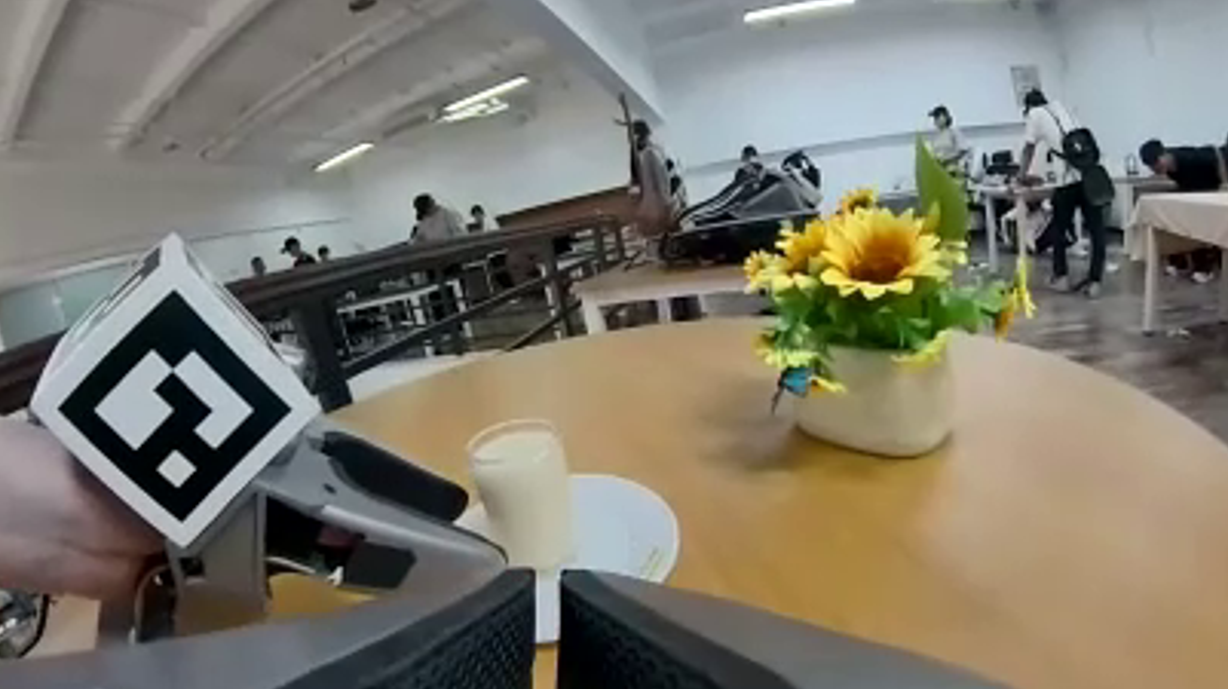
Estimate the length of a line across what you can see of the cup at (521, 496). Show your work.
True span ~ 4.7 cm
Endpoints: (485, 504), (569, 487)
Span in the image = sqrt((569 - 485)**2 + (504 - 487)**2) = 86 px
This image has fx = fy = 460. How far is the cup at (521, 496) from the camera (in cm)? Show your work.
Distance from the camera = focal length * true span / span in the image = 460 * 4.7 / 86 = 25.1 cm
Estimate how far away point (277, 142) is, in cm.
567.0
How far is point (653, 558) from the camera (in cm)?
24.5
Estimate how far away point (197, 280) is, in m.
0.118
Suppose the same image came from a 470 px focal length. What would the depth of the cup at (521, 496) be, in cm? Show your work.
Distance from the camera = focal length * true span / span in the image = 470 * 4.7 / 86 = 25.7 cm
